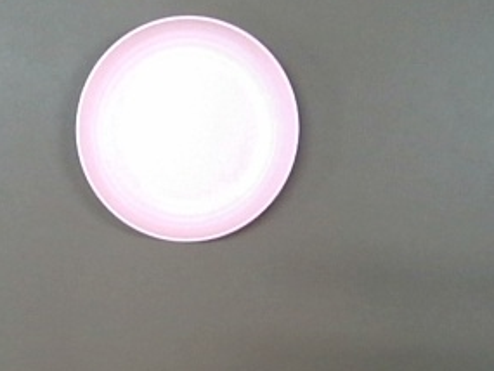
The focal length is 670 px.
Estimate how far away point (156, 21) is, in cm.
58.8
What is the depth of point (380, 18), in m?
0.600
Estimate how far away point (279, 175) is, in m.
0.605
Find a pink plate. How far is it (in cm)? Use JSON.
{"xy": [188, 106], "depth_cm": 61.2}
